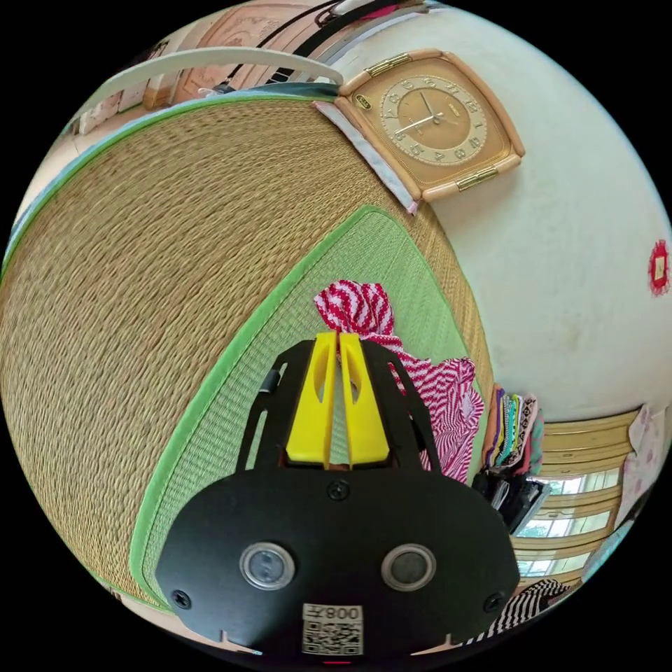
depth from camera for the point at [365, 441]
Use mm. 66
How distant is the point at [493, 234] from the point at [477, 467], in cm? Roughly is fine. 100
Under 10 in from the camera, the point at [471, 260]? no
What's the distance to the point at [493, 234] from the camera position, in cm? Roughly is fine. 41
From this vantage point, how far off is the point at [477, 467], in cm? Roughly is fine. 71
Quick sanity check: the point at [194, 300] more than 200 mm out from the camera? no
